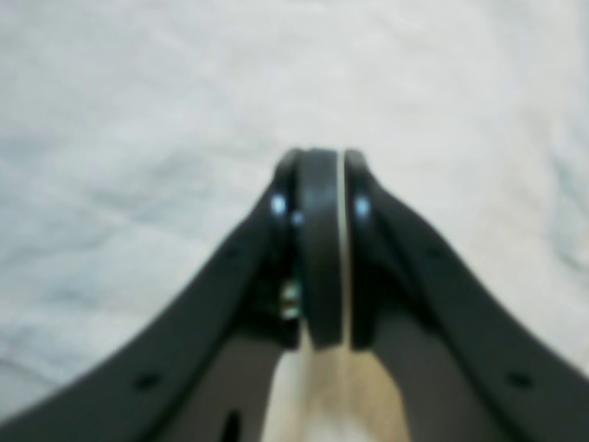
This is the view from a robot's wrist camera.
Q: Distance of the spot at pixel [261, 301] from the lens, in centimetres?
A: 8.3cm
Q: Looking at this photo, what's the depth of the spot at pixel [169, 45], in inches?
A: 5.3in
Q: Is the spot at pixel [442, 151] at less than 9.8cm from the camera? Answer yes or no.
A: no
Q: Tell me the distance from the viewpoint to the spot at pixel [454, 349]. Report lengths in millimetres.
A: 61mm
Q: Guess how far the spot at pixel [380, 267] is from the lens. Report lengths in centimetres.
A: 8.6cm
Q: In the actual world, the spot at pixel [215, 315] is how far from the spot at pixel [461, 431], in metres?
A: 0.038m
